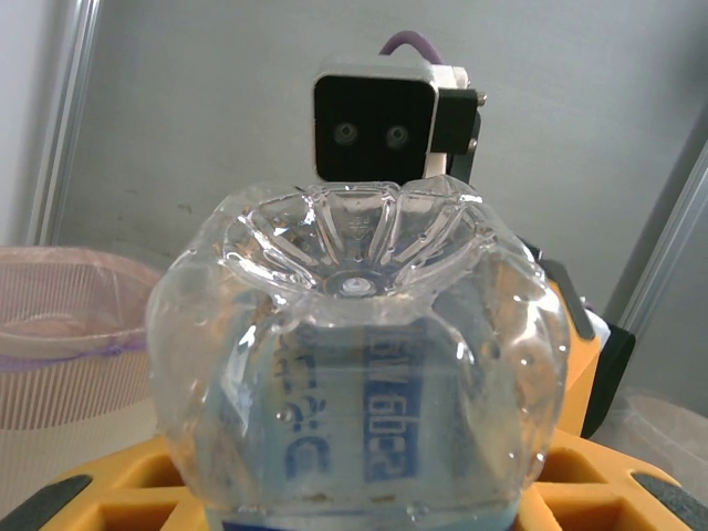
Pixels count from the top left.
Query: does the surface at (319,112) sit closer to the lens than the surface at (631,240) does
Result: yes
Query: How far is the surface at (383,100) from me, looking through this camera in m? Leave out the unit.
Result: 0.152
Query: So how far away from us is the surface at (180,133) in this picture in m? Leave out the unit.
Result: 0.791
